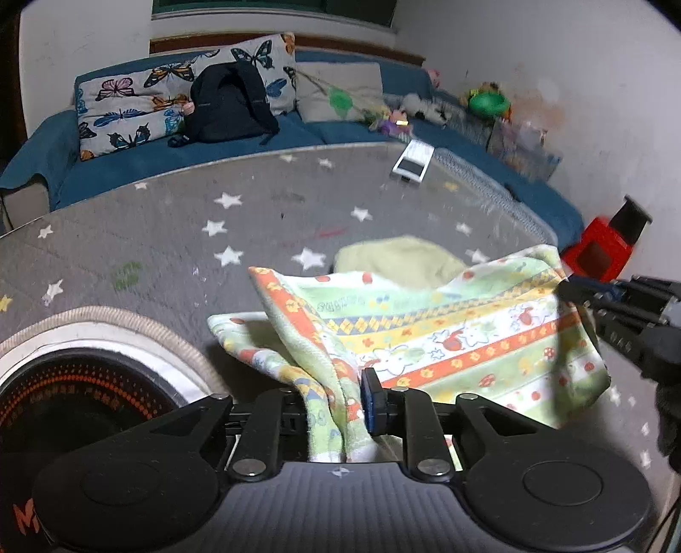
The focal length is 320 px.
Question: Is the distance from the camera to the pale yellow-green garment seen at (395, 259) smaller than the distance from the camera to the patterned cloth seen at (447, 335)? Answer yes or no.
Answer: No

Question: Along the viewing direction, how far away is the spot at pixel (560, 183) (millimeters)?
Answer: 1378 mm

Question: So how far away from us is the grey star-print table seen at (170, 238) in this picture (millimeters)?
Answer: 232 mm

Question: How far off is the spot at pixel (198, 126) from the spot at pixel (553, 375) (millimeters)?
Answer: 1208 mm

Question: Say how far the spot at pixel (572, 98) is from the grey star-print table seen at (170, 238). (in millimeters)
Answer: 1925 mm

